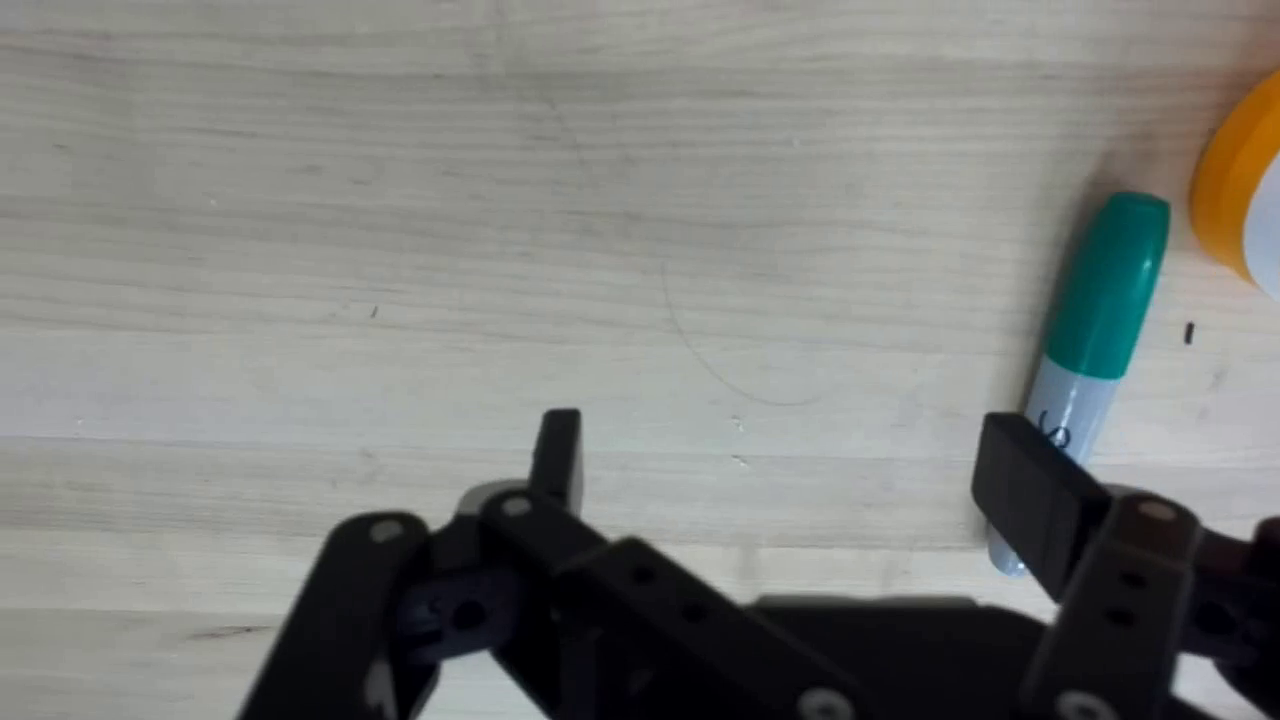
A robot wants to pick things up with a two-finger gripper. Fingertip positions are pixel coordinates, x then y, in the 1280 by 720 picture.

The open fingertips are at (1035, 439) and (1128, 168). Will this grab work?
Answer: Yes

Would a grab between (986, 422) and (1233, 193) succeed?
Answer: No

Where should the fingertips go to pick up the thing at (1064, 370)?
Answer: [[1013, 316], [1152, 318]]

